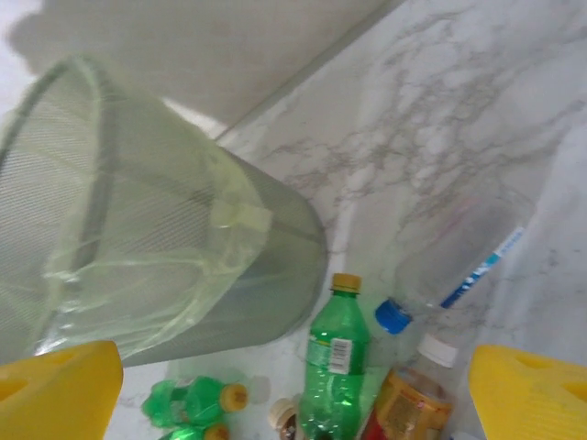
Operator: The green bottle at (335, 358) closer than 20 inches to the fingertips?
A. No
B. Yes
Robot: B
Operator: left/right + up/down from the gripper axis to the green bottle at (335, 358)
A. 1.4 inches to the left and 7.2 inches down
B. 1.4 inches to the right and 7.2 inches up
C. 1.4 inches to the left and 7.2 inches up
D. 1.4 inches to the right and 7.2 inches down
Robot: D
